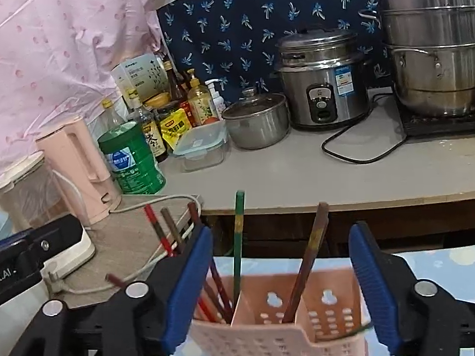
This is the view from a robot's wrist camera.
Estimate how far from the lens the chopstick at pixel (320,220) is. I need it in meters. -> 0.242m
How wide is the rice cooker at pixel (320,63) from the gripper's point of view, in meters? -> 0.231m
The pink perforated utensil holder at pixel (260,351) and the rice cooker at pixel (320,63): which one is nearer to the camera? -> the pink perforated utensil holder
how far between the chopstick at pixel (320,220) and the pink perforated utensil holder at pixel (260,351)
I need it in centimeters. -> 14.9cm
